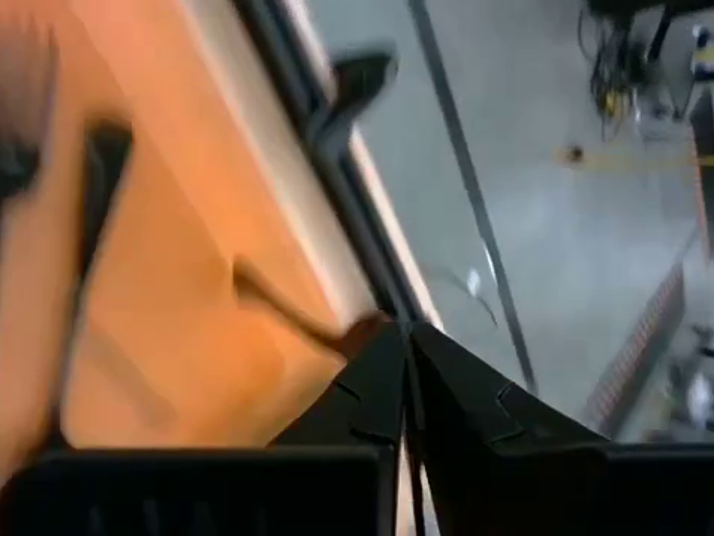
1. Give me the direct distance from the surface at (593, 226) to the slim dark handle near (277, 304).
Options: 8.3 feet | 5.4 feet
8.3 feet
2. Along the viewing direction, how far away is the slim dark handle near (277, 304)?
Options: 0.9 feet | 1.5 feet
0.9 feet
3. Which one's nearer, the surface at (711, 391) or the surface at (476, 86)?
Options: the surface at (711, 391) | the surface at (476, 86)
the surface at (476, 86)
